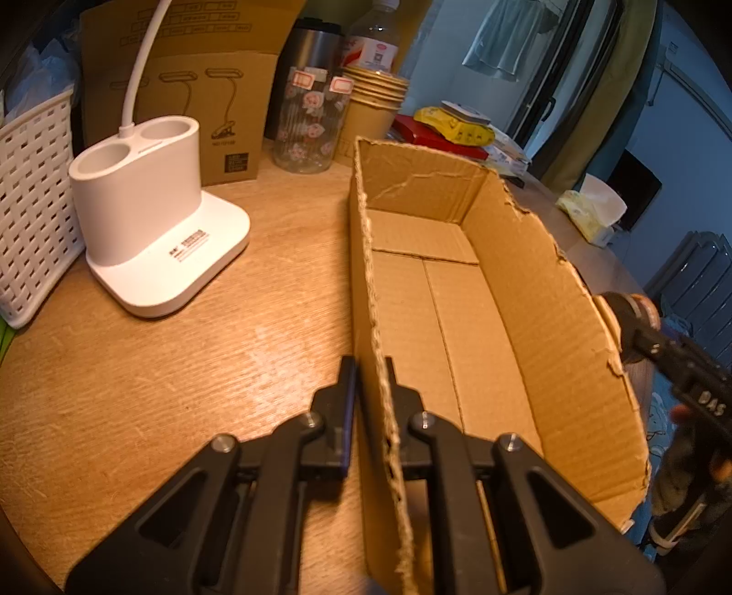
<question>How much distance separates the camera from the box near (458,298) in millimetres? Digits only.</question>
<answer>193</answer>
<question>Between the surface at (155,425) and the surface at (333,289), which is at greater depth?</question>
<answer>surface at (333,289)</answer>
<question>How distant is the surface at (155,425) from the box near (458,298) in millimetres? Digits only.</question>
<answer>199</answer>
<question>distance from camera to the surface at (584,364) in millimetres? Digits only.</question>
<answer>115</answer>
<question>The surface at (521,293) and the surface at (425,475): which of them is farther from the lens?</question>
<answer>surface at (521,293)</answer>
